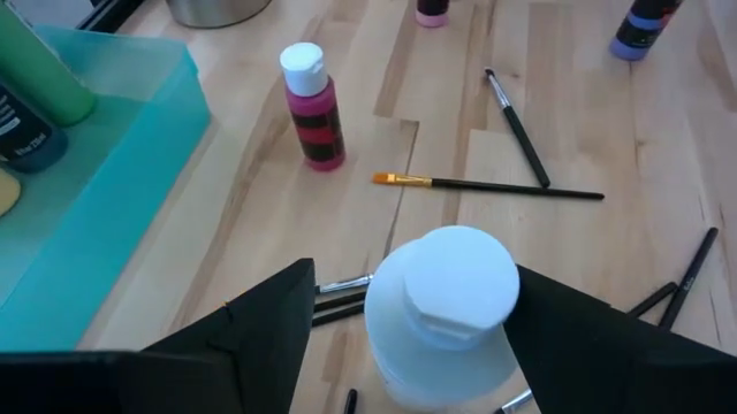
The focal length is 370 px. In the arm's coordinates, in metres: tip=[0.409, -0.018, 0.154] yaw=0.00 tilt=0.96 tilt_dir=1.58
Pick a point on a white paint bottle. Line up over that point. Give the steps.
White paint bottle: at (447, 301)
Where the gripper would land: (406, 275)
Offset right in the image ~ 0.008 m
Offset up in the image ~ -0.015 m
Image right, in the arm's axes = (cos(yaw), sin(yaw)) = (cos(0.00), sin(0.00)) = (1.000, 0.000)
Image up, in the arm's axes = (-sin(yaw), cos(yaw)) = (0.000, 1.000)
Move = offset right * image right + offset up * image up = 0.008 * (1.000, 0.000) + (-0.015) * (0.000, 1.000) = (0.008, -0.015) m
Target = tip + move = (0.409, -0.018) + (0.008, -0.015) = (0.417, -0.033) m
Length of the move = sqrt(0.008**2 + (-0.015)**2) = 0.017 m
Lined up already (within 0.02 m)? 0.017 < 0.02, so yes
